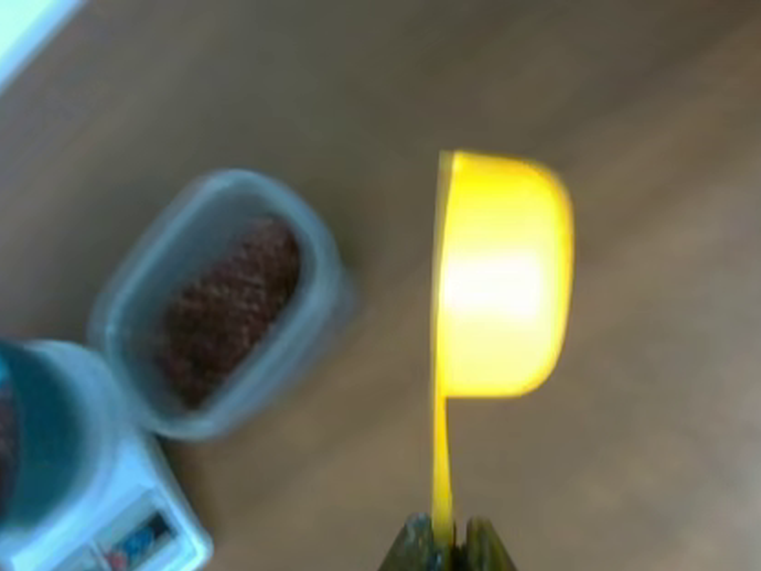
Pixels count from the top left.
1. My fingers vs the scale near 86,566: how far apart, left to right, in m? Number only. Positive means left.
+0.268
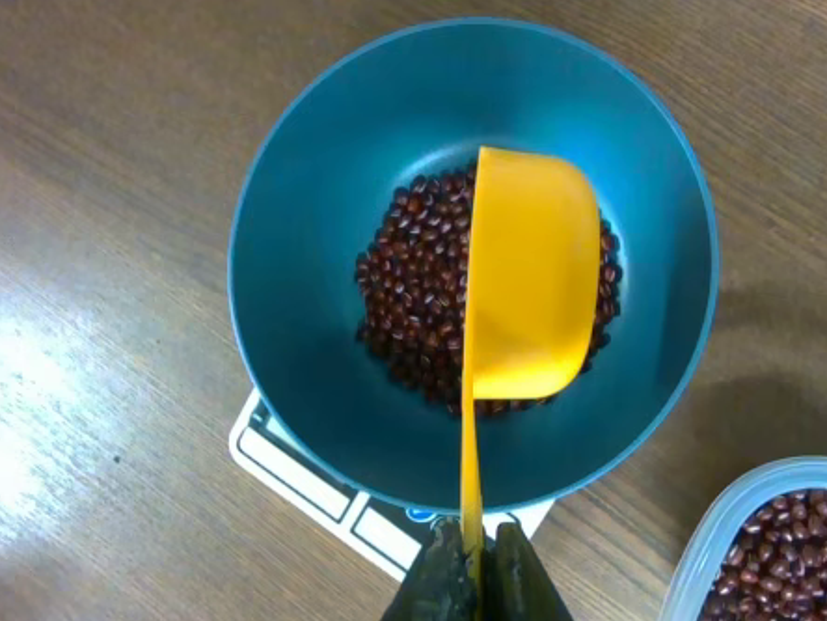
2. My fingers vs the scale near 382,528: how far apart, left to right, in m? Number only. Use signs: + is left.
+0.051
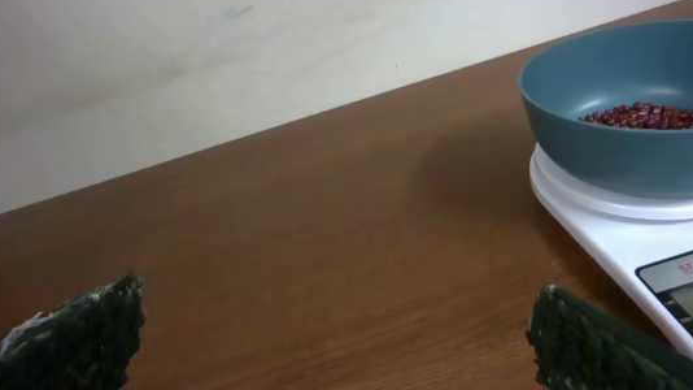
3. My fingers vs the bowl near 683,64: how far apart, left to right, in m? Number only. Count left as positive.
-0.265
